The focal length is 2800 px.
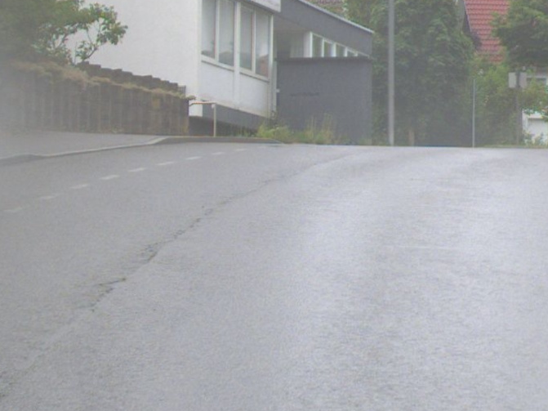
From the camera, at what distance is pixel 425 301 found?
1720 cm

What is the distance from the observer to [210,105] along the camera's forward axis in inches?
2010

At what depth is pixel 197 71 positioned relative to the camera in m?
59.5

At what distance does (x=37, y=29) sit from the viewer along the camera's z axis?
41.2 m

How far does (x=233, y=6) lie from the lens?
60.1 m

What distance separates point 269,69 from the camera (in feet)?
205

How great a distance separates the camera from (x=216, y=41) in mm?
59476
